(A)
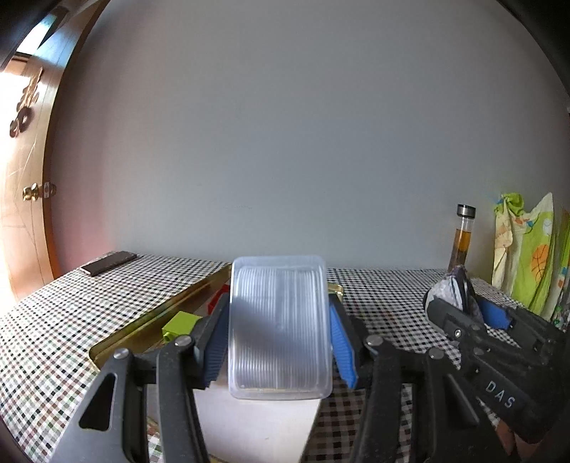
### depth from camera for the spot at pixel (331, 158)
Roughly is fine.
~48 cm

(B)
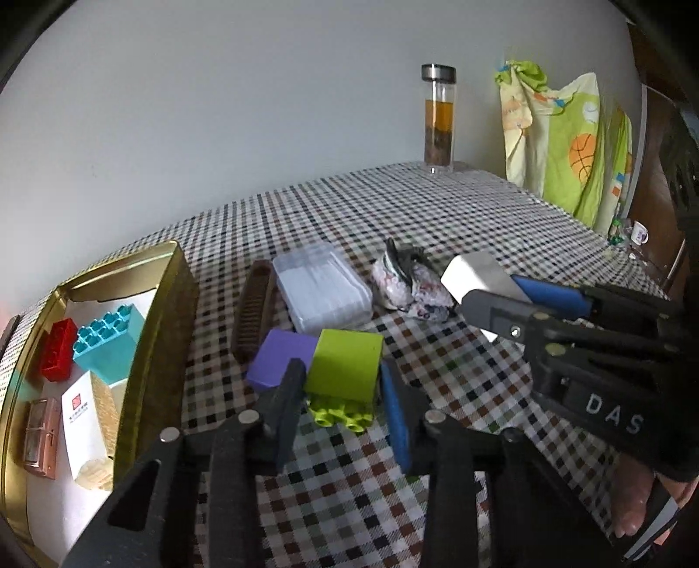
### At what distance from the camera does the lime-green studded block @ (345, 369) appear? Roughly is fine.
~12 cm

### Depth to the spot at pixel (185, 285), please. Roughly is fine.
~19 cm

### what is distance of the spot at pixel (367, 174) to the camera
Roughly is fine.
~43 cm

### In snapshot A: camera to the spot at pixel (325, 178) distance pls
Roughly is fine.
~49 cm

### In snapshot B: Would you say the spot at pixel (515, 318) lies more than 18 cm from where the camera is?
No

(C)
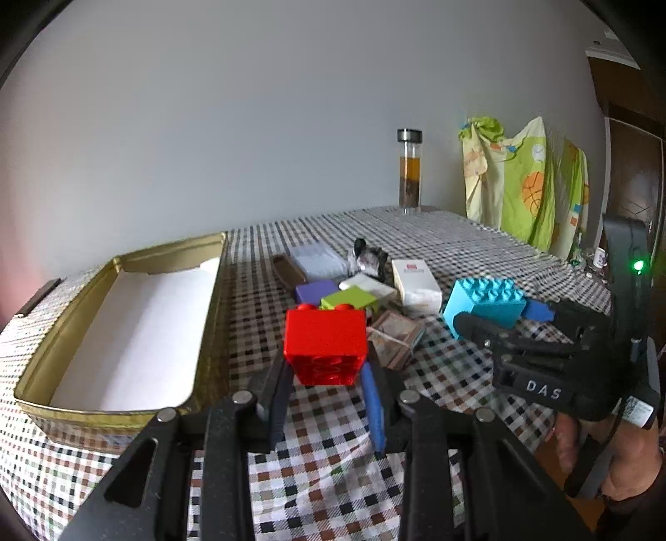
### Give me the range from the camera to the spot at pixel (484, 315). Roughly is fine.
~16 cm

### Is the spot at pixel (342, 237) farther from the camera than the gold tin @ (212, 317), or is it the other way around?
The spot at pixel (342, 237)

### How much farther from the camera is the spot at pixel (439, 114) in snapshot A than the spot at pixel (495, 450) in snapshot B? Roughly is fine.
37 cm

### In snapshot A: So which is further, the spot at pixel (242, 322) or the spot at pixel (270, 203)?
The spot at pixel (270, 203)

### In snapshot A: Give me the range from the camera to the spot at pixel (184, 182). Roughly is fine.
~50 cm

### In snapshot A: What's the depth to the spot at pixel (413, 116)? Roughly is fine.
~44 cm

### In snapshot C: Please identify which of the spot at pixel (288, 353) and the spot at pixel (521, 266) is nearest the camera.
The spot at pixel (288, 353)

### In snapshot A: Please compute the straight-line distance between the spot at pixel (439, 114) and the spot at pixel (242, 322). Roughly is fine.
~72 cm

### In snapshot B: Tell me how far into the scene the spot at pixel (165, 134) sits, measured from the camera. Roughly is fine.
~28 cm

